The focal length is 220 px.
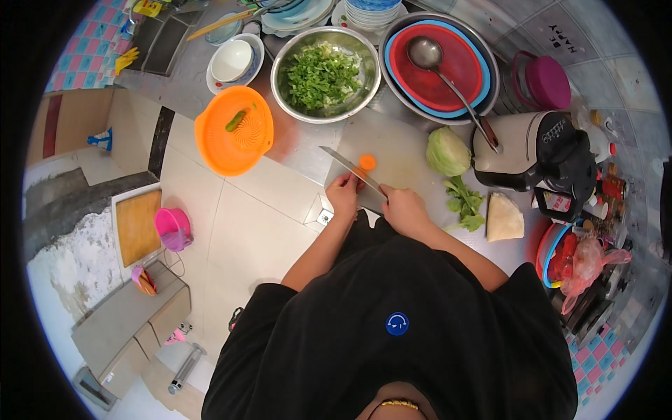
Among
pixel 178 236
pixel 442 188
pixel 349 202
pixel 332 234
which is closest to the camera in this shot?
pixel 332 234

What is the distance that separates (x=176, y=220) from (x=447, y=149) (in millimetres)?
1948

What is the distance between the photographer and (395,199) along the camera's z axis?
39.1 cm

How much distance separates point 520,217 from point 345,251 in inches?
23.12

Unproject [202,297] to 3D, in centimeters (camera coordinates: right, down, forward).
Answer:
(-175.8, 102.4, 194.7)

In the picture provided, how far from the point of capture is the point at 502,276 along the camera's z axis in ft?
0.97

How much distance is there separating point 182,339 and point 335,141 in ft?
11.03

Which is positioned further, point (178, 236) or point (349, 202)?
point (178, 236)

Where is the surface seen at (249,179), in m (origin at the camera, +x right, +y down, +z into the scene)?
(-0.728, -0.226, 1.408)

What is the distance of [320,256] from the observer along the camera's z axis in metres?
0.41

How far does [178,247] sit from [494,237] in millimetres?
2189

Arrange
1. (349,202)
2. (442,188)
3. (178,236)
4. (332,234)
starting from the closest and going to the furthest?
(332,234), (349,202), (442,188), (178,236)

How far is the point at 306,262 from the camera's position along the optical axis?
0.41 metres

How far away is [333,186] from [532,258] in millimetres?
773

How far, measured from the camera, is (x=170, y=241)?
1.45m

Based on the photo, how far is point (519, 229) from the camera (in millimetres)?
566

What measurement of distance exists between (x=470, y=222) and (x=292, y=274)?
0.51 meters

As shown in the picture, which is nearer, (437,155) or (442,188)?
(437,155)

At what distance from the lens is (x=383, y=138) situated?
521 mm

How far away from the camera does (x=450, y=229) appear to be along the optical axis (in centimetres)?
57.2

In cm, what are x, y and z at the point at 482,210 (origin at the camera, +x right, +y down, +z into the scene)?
(40.2, -0.4, 57.2)

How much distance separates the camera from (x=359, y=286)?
0.769ft
